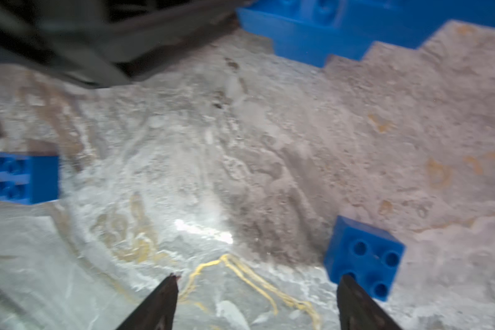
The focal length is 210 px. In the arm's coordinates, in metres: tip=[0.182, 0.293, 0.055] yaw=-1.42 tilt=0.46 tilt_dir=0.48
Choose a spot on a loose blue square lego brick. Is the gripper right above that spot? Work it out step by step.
Loose blue square lego brick: at (364, 253)
Where the gripper would land: (266, 247)
Gap right in the picture ≈ 0.054 m
Gap up in the picture ≈ 0.009 m (as if seen from straight overhead; perspective puts the point's pixel below the landing spot)
Picture right, in the arm's axes = (cos(yaw), sin(yaw)) = (cos(-1.42), sin(-1.42)) = (0.150, -0.989)
Picture up, in the arm's axes = (-sin(yaw), cos(yaw)) = (0.989, 0.150)
Move = gap right * picture right + gap up * picture up = 0.054 * (0.150, -0.989) + 0.009 * (0.989, 0.150) = (0.017, -0.052) m
Goal = tip + move = (0.182, 0.293) + (0.017, -0.052) = (0.199, 0.241) m
Distance to move = sqrt(0.017^2 + (-0.052)^2) = 0.055 m
Lined up (within 0.02 m)? 0.055 >= 0.02, so no
